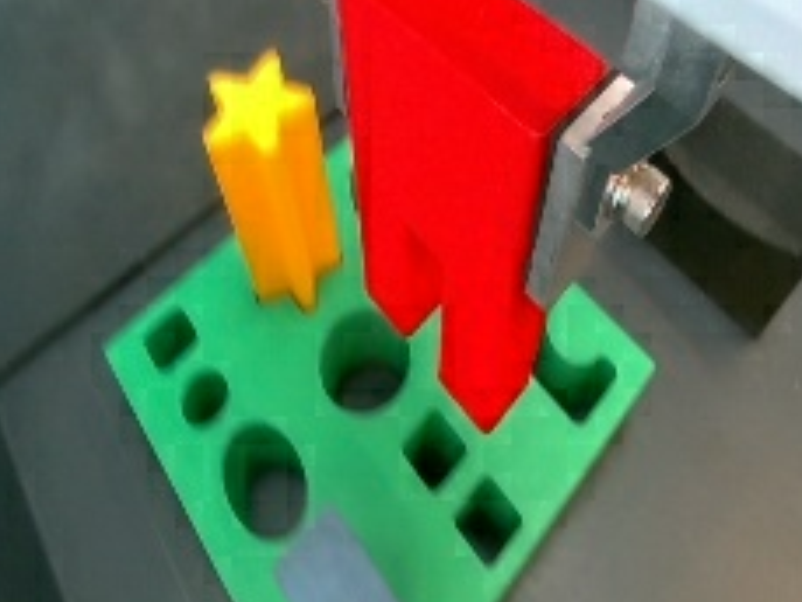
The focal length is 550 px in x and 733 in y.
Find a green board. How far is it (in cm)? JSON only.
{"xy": [232, 393], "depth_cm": 30.9}
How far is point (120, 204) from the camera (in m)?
0.395
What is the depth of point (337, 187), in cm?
37.5
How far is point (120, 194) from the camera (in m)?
0.395
